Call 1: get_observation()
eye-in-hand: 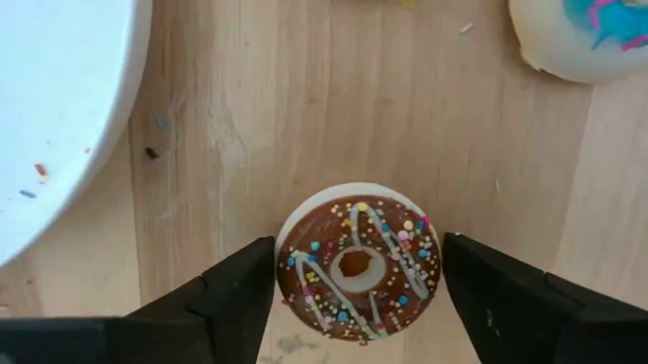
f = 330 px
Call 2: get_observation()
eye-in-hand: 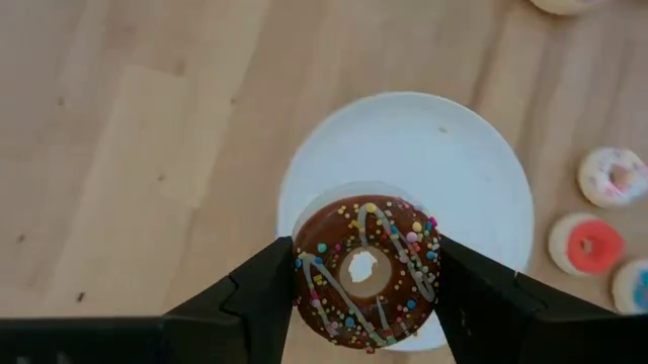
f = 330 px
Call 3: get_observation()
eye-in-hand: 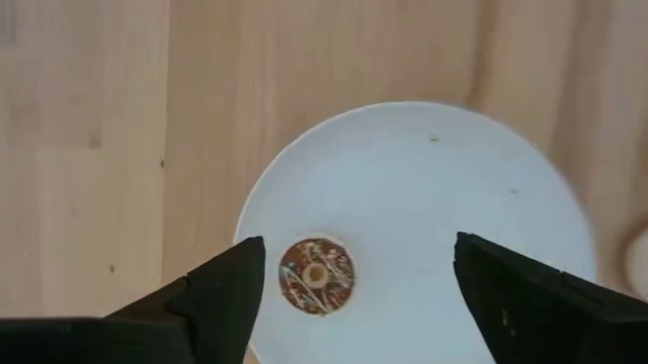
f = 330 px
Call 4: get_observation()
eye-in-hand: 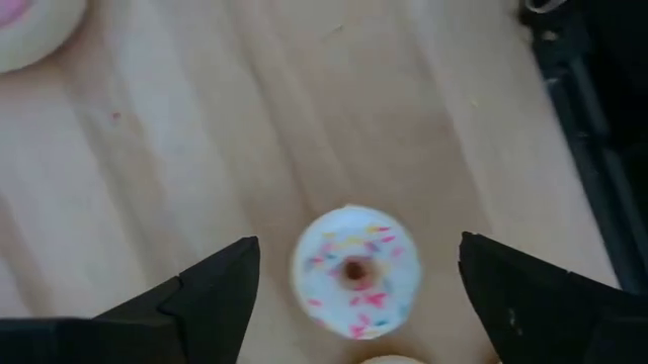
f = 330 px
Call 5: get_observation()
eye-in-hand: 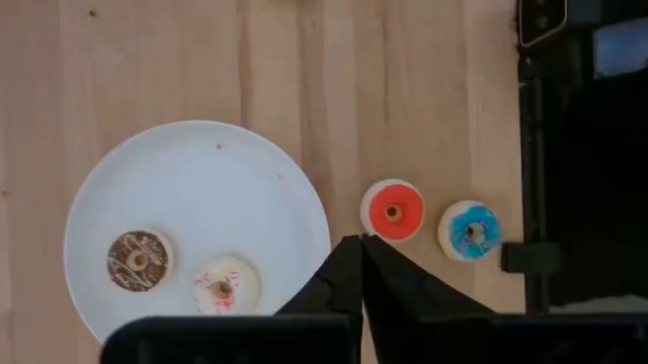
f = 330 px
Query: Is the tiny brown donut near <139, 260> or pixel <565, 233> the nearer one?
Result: The tiny brown donut near <139, 260>.
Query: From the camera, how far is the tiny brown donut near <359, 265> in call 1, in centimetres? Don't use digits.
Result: Ten centimetres.
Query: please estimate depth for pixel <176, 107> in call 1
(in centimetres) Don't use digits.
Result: Ten centimetres.
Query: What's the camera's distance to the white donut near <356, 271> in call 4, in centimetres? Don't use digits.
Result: Thirteen centimetres.
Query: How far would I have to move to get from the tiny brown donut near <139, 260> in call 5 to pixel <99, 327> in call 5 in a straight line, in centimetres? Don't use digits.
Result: Six centimetres.
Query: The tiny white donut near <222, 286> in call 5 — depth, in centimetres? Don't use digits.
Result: Twenty-five centimetres.
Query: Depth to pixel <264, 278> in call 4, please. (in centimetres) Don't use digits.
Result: Fourteen centimetres.
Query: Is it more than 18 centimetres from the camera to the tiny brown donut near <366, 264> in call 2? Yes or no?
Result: No.
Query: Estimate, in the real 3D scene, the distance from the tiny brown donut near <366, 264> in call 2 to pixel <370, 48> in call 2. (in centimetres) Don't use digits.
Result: Twenty-three centimetres.
